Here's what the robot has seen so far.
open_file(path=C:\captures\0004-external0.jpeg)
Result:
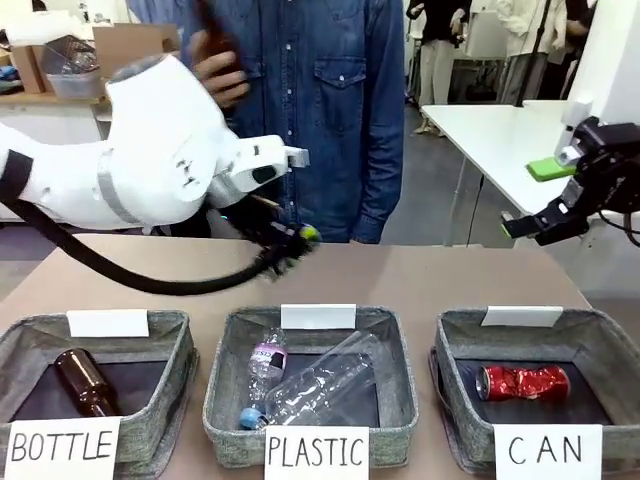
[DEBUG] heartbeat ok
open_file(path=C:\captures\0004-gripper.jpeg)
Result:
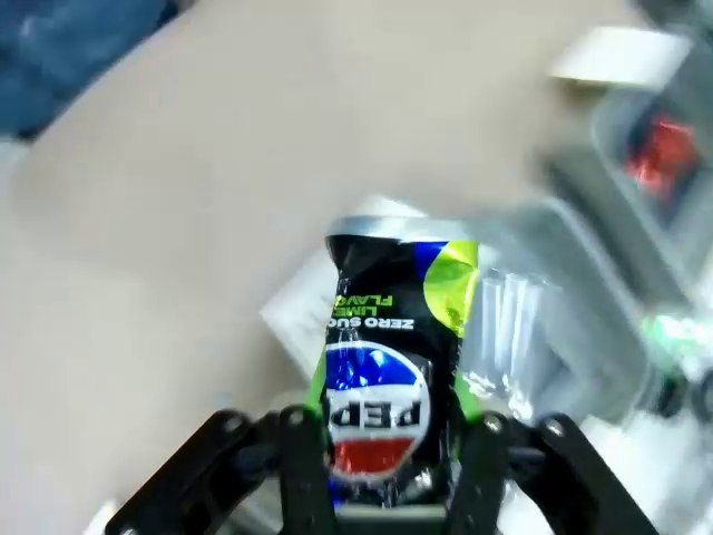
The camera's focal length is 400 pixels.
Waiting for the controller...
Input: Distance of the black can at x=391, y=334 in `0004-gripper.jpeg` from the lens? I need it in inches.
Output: 4.7 inches
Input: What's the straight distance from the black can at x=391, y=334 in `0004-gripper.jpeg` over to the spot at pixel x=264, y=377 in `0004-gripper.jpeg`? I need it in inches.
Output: 7.6 inches
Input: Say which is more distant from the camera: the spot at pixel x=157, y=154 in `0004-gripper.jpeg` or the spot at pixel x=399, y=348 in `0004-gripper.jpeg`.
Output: the spot at pixel x=157, y=154 in `0004-gripper.jpeg`
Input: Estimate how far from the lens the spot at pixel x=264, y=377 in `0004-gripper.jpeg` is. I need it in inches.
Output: 11.4 inches
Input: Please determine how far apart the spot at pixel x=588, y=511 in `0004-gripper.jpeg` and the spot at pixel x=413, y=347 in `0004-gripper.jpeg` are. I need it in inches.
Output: 2.7 inches
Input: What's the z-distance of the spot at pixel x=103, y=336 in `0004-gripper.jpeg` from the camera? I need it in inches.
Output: 10.4 inches
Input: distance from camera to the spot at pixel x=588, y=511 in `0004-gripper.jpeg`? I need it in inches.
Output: 2.8 inches
